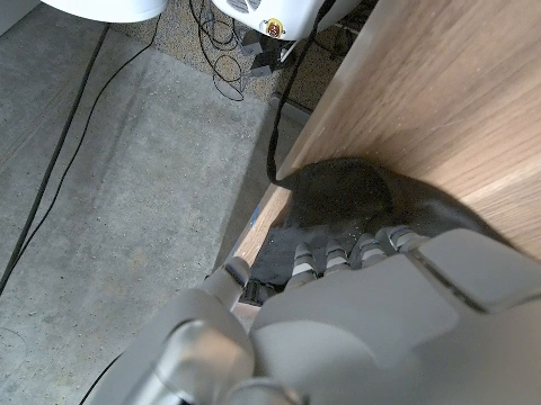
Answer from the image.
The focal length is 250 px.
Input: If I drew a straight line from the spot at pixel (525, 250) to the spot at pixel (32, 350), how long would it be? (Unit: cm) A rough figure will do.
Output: ~94 centimetres
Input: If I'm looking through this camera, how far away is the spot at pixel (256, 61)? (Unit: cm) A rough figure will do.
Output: ~98 centimetres
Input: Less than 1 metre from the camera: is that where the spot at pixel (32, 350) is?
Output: yes
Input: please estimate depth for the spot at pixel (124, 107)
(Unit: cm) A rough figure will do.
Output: ~96 centimetres
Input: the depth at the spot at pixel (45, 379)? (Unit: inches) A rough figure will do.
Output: ~25 inches
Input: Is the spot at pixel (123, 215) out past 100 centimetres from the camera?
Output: no
